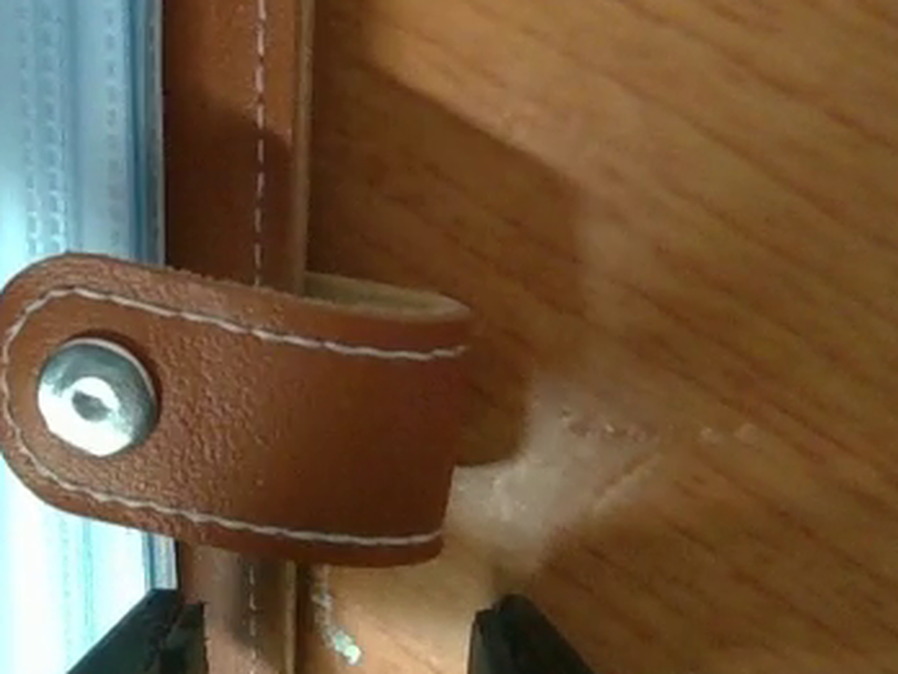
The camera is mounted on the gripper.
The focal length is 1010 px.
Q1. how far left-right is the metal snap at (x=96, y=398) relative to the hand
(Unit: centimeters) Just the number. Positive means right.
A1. -2.0

